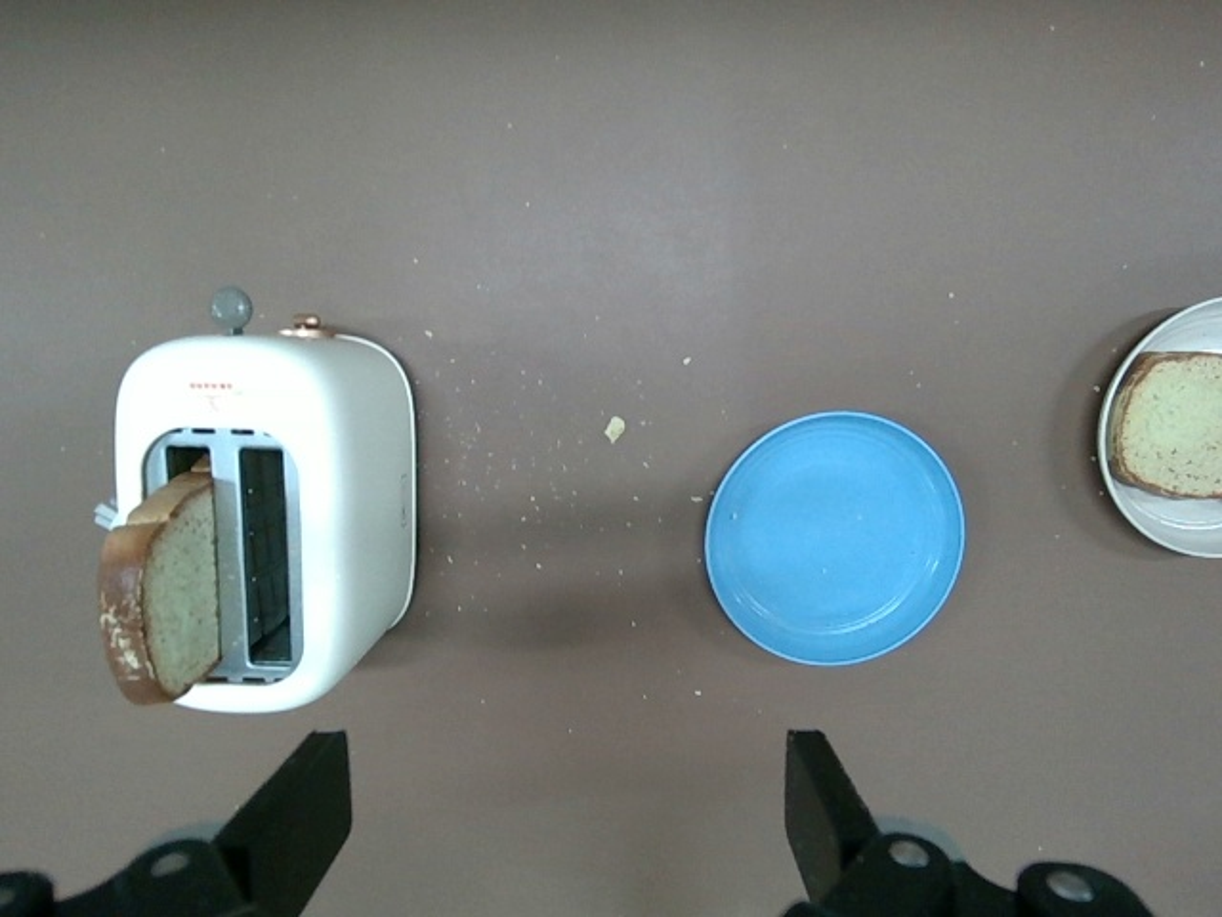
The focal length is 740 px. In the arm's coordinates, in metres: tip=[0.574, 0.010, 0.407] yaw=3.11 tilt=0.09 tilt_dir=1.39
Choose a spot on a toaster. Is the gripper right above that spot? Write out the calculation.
Toaster: at (298, 415)
Where the gripper would land: (610, 454)
Error right in the image ~ -0.168 m
Error up in the image ~ 0.051 m
Image right, in the arm's axes = (cos(yaw), sin(yaw)) = (cos(3.11), sin(3.11)) = (-1.000, 0.032)
Image up, in the arm's axes = (-sin(yaw), cos(yaw)) = (-0.032, -1.000)
Move = error right * image right + error up * image up = -0.168 * (-1.000, 0.032) + 0.051 * (-0.032, -1.000) = (0.166, -0.056) m
Goal = tip + move = (0.574, 0.010) + (0.166, -0.056) = (0.740, -0.046) m
Length of the move = sqrt(0.166**2 + (-0.056)**2) = 0.175 m
Lined up (within 0.02 m)? 0.175 >= 0.02, so no
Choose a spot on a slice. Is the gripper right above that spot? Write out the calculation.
Slice: at (159, 619)
Where the gripper would land: (610, 454)
Error right in the image ~ -0.219 m
Error up in the image ~ -0.043 m
Image right, in the arm's axes = (cos(yaw), sin(yaw)) = (cos(3.11), sin(3.11)) = (-1.000, 0.032)
Image up, in the arm's axes = (-sin(yaw), cos(yaw)) = (-0.032, -1.000)
Move = error right * image right + error up * image up = -0.219 * (-1.000, 0.032) + (-0.043) * (-0.032, -1.000) = (0.220, 0.036) m
Goal = tip + move = (0.574, 0.010) + (0.220, 0.036) = (0.794, 0.046) m
Length of the move = sqrt(0.220**2 + 0.036**2) = 0.223 m
Lined up (within 0.02 m)? 0.223 >= 0.02, so no
